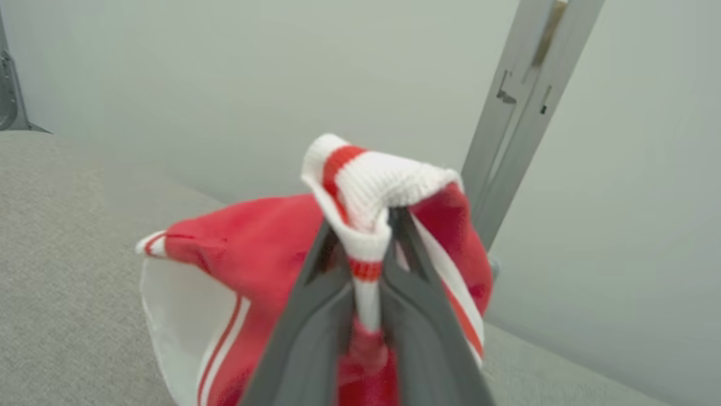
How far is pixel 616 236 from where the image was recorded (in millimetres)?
579

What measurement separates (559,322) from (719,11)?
0.422 meters

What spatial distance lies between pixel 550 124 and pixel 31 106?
103.9cm

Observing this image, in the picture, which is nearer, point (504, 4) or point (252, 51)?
point (504, 4)

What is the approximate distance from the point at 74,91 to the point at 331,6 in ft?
1.997

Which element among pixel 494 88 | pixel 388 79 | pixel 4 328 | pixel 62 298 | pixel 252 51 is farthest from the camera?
pixel 252 51

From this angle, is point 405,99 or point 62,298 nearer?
point 62,298

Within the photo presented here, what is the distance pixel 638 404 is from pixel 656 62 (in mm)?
325

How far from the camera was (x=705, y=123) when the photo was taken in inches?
18.98

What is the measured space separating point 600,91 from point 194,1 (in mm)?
562

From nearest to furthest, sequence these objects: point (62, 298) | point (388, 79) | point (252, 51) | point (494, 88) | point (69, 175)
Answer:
point (62, 298) < point (69, 175) < point (494, 88) < point (388, 79) < point (252, 51)

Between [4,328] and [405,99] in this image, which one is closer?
[4,328]

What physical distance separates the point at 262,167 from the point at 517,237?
40.7cm

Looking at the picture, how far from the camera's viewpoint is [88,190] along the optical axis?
451mm

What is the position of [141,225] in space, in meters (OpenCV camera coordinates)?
(-0.196, 0.020, 0.420)

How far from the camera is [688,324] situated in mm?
591

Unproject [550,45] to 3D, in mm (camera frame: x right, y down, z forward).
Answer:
(208, -173, 511)

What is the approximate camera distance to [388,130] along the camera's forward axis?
0.643 metres

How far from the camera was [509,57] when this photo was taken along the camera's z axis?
533 millimetres

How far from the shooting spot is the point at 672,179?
0.521 metres

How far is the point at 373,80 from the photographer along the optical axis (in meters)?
0.616

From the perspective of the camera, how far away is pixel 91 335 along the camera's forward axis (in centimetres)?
32.0

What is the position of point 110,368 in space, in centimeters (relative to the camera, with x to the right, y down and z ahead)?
(-16.1, 10.7, 30.6)
